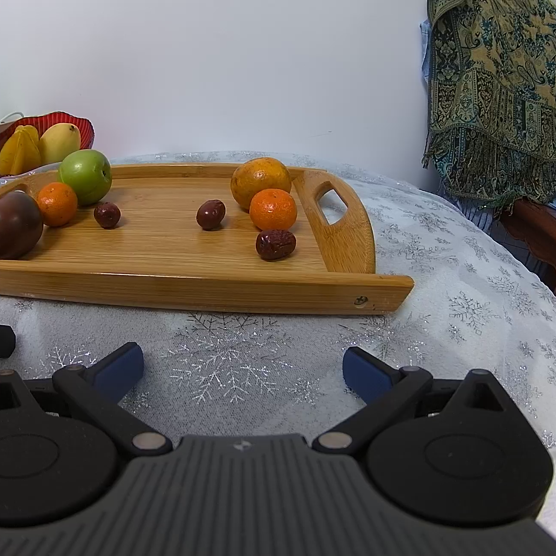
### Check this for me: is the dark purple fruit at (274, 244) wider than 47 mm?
No

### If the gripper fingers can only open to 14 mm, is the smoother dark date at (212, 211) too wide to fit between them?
Yes

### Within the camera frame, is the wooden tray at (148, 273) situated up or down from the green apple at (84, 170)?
down

